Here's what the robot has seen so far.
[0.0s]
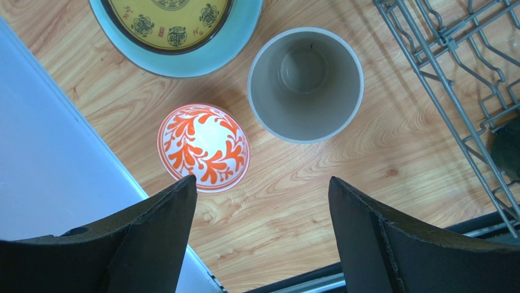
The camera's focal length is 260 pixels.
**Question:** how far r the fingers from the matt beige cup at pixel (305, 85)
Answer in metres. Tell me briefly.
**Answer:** Straight-line range from the fingertips to the matt beige cup at pixel (305, 85): 0.205 meters.

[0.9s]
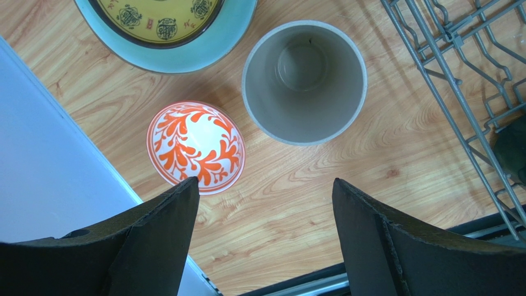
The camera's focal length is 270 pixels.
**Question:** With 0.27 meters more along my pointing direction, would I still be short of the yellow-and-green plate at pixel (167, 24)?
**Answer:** No.

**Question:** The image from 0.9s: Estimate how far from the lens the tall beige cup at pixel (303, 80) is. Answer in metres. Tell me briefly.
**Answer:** The tall beige cup at pixel (303, 80) is at a depth of 0.308 meters.

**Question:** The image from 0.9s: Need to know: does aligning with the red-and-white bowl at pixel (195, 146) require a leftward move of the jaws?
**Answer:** Yes.

